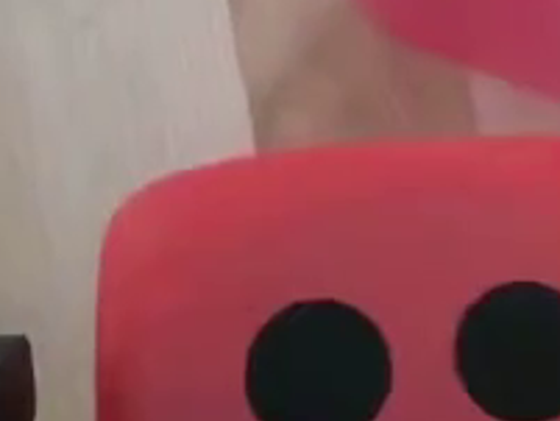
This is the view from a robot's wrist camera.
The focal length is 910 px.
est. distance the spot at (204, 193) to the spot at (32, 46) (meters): 0.10
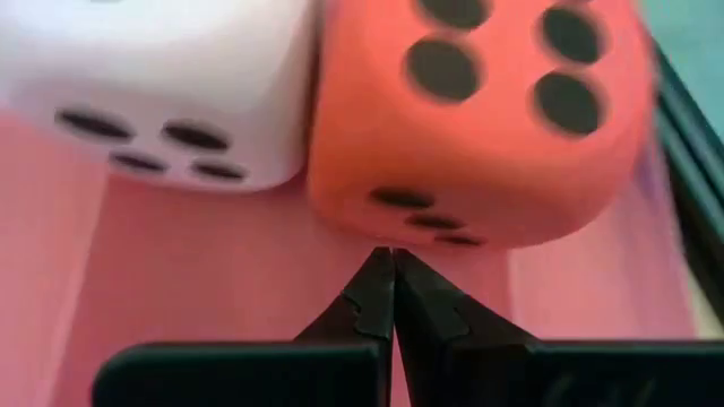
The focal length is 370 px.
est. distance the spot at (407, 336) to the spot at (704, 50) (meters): 1.95
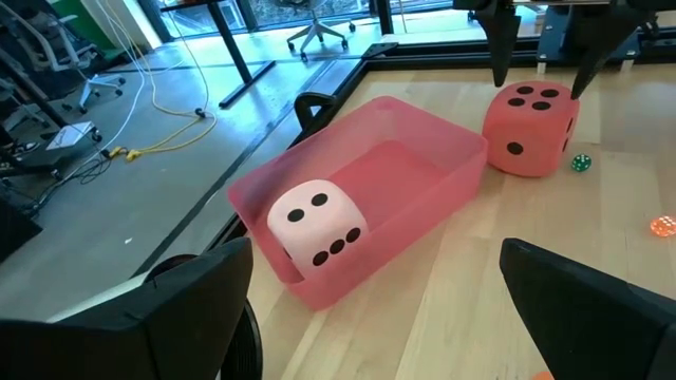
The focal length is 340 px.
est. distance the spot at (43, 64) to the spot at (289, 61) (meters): 2.31
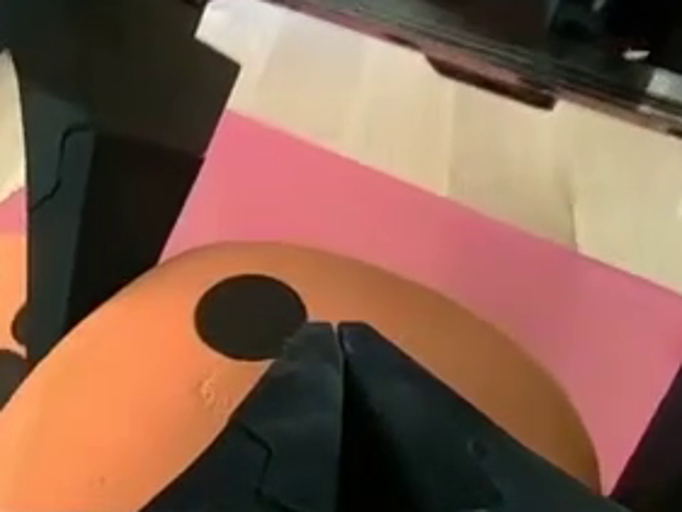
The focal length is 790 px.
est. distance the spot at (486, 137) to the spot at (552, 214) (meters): 0.05
